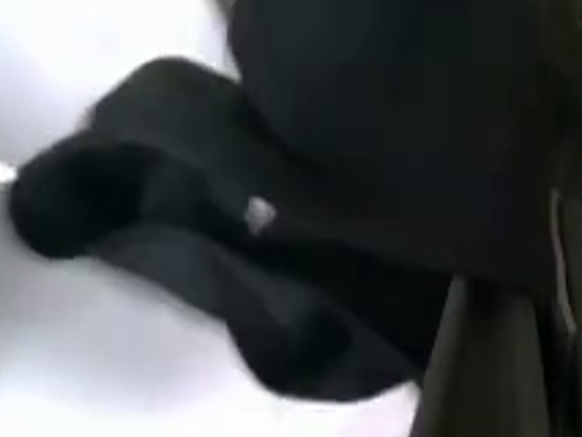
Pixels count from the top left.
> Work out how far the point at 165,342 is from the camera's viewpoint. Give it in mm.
697
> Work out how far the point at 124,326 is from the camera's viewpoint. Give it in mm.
690
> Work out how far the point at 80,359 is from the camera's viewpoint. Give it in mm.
688
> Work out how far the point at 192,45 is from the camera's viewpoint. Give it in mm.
662
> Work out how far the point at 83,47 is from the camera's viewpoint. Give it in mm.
651
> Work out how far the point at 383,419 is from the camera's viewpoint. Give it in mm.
740
